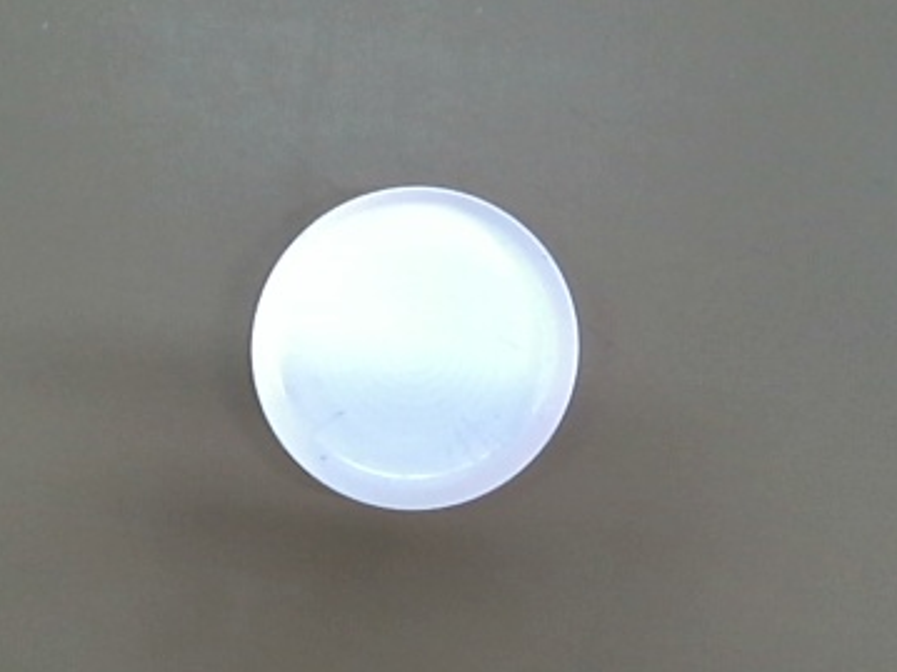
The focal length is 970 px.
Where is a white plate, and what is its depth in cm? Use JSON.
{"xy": [418, 343], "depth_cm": 55.3}
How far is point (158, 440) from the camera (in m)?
0.568
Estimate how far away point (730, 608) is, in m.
0.586
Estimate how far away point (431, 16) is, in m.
0.529
